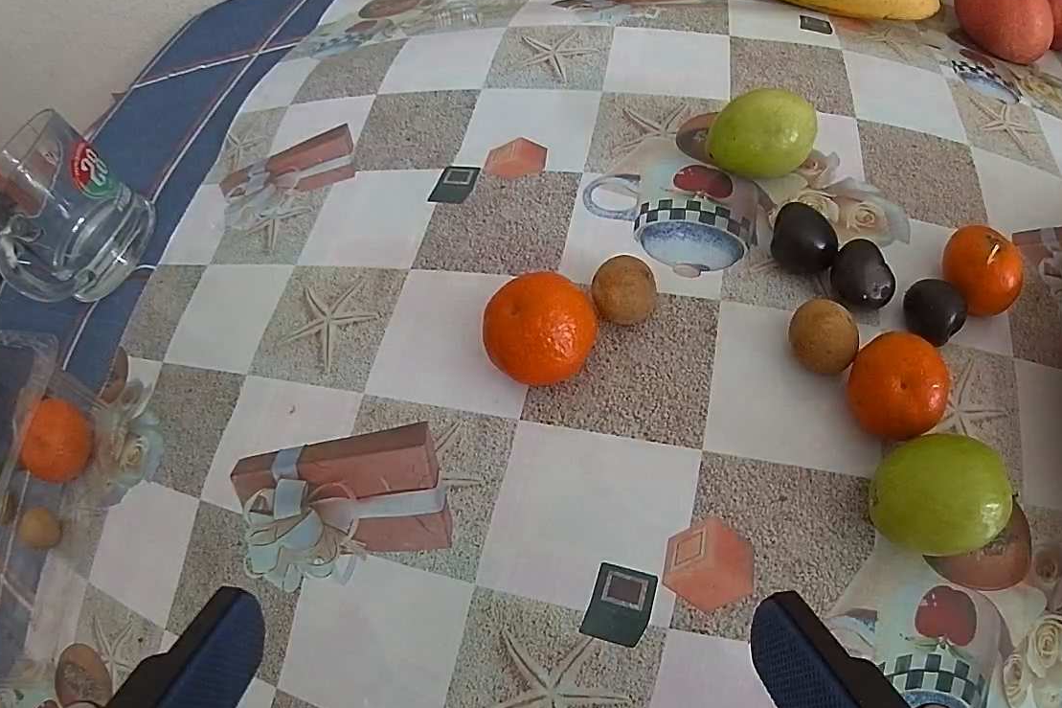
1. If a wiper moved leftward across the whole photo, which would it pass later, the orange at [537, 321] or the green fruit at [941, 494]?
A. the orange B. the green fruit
A. the orange
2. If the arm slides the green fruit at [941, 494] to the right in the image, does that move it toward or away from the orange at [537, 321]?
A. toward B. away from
B. away from
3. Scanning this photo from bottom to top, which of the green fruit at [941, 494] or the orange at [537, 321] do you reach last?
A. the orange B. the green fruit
A. the orange
